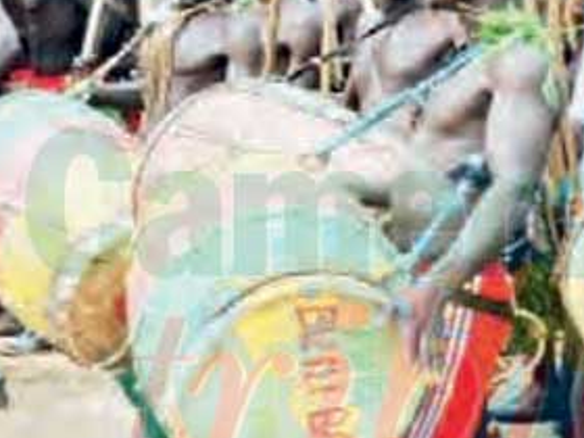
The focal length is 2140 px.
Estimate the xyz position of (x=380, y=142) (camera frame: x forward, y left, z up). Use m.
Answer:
(4.52, -0.19, 0.16)

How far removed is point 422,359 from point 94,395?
348 cm

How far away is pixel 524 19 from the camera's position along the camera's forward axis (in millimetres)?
4414

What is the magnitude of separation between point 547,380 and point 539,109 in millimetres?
2078

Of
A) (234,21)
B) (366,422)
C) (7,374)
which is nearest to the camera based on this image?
(366,422)

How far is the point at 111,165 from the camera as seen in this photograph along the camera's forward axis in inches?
218

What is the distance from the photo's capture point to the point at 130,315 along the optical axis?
4.75 m

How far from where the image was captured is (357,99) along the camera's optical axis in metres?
5.50

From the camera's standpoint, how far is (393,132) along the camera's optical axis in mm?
4770

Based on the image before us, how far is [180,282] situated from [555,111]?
852 millimetres

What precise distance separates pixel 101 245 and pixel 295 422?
130cm

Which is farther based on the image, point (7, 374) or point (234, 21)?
point (7, 374)

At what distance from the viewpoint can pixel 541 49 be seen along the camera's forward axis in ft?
14.4

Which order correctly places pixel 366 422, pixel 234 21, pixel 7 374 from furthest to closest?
pixel 7 374 → pixel 234 21 → pixel 366 422

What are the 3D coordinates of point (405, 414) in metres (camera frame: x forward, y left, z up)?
(4.21, -0.22, -0.38)

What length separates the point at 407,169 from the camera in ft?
14.5

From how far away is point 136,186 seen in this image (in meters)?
4.82

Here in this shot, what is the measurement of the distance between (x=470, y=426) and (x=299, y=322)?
555 mm

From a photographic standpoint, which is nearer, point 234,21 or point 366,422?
point 366,422

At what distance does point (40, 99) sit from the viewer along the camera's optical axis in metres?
5.76

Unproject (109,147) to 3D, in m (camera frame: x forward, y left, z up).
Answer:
(5.59, 0.47, 0.19)

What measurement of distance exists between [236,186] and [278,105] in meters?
0.36
